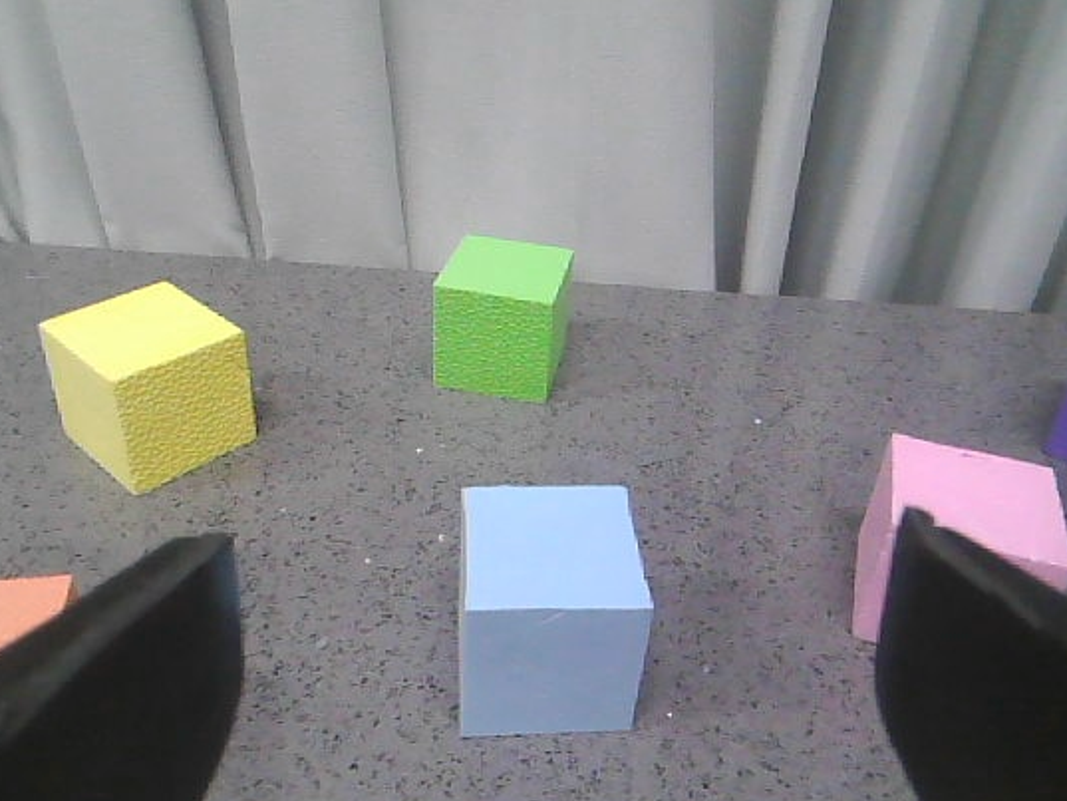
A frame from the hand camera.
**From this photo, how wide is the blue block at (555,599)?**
6.0 centimetres

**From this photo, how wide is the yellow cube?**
8.6 centimetres

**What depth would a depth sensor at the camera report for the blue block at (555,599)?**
30.7 centimetres

